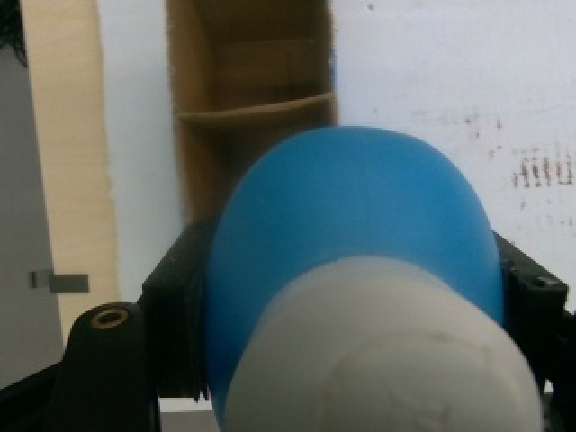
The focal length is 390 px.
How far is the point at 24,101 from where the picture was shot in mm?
1092

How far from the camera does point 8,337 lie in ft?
3.783

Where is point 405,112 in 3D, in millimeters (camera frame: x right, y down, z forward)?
(120, -105, 394)

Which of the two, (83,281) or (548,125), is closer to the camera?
(548,125)

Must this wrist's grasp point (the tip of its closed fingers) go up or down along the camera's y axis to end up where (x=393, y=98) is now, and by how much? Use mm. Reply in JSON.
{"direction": "up", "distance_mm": 127}

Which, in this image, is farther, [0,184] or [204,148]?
[0,184]

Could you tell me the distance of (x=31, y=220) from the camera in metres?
1.113

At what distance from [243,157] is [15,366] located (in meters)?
1.199

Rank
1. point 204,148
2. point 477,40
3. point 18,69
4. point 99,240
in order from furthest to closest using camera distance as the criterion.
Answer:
point 18,69 > point 99,240 > point 477,40 > point 204,148

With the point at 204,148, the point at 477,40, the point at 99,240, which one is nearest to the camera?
the point at 204,148

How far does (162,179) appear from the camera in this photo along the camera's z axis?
1.363 feet

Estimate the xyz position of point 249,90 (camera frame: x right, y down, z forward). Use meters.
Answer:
(-0.039, -0.125, 0.392)

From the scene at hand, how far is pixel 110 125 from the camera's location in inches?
16.28

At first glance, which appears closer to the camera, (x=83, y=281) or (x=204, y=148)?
(x=204, y=148)

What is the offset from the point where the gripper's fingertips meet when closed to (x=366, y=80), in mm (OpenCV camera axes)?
(68, -145, 279)

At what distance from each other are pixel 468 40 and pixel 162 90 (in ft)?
1.033

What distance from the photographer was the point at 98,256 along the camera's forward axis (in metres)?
0.436

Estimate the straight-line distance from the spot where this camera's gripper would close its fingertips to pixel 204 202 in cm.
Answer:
18.3

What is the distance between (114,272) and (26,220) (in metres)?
0.875

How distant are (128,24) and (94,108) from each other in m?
0.095

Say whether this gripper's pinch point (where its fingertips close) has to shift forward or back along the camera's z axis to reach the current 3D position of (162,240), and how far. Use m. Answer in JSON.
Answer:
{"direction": "forward", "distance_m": 0.308}

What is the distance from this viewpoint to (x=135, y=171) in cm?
41.7

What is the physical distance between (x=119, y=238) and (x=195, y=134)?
0.210 m

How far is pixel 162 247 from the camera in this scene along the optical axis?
0.422 m

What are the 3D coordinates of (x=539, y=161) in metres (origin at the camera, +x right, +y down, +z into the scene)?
(0.257, -0.056, 0.394)

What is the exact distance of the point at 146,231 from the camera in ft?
1.385

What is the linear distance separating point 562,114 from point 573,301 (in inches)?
7.72
